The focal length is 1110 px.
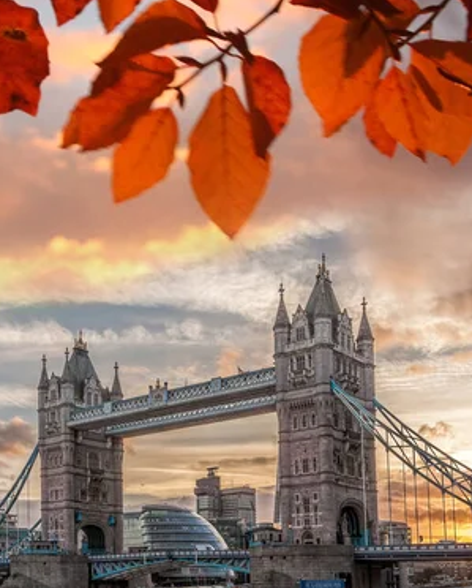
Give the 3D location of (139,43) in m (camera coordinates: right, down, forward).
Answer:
(-0.09, -0.24, 1.07)

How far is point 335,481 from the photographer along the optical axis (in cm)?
6583

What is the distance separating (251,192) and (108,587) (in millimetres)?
81398

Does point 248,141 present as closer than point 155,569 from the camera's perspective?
Yes

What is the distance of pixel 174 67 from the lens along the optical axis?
113cm

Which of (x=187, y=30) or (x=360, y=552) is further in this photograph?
(x=360, y=552)

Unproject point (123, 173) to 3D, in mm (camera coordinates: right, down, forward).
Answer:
(-115, -124, 1126)

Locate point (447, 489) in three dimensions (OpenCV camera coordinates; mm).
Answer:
(12238, 11292, 65170)

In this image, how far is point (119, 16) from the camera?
1194mm

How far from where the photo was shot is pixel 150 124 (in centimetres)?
113

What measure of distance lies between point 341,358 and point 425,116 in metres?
69.6

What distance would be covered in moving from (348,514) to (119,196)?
224ft

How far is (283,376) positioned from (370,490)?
874cm

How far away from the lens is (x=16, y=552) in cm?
7839

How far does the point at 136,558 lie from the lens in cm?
7590

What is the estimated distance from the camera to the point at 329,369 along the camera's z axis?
68252 mm

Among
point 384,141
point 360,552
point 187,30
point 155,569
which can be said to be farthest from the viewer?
point 155,569

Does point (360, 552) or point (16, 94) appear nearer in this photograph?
point (16, 94)

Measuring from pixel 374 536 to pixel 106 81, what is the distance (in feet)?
223

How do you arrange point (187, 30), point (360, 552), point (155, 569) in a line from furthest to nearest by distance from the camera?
point (155, 569), point (360, 552), point (187, 30)

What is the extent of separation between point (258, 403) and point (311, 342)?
5.71 metres

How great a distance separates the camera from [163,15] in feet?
3.52

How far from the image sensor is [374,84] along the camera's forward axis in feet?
3.74
